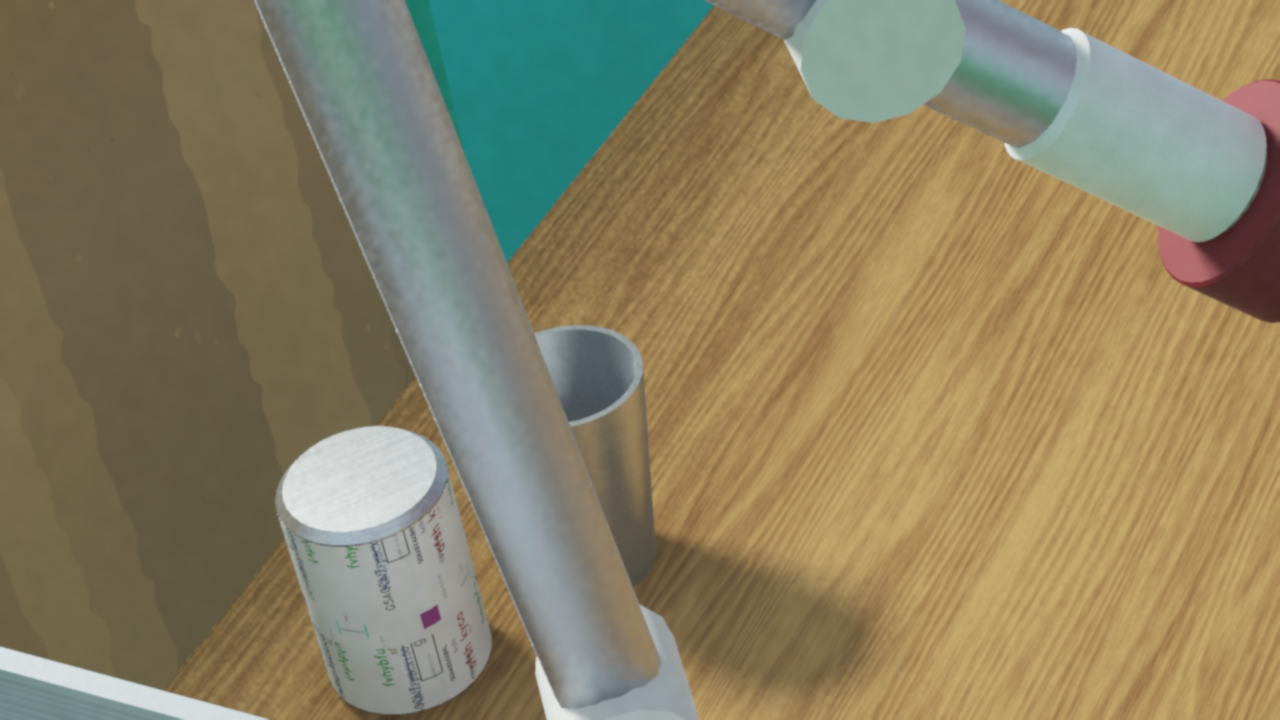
1. I want to know how far the surface at (635,360) is from the camera. A rough figure will do. Answer in a sentence.
The surface at (635,360) sits 117 centimetres from the camera.
2. How far is the can at (385,569) to the surface at (477,590)? A rough figure will do. Answer in a sentence.
In the real scene, the can at (385,569) and the surface at (477,590) are separated by 7 centimetres, point to point.
3. Less than 90 centimetres from the camera: is that where the surface at (652,531) is?
Nope.
4. What is the distance between the surface at (434,613) and the surface at (652,531), measured point to point? A rough figure will do. Answer in a sentence.
The surface at (434,613) and the surface at (652,531) are 12 centimetres apart.
5. How far apart, point to point, are the surface at (373,96) and the surface at (807,221)? A rough figure will do. Answer in a sentence.
The surface at (373,96) and the surface at (807,221) are 66 centimetres apart.
6. Please tell me whether the surface at (401,4) or the can at (385,569) is farther from the camera. Answer in a sentence.
Between the surface at (401,4) and the can at (385,569), the greater distance from the camera belongs to the can at (385,569).
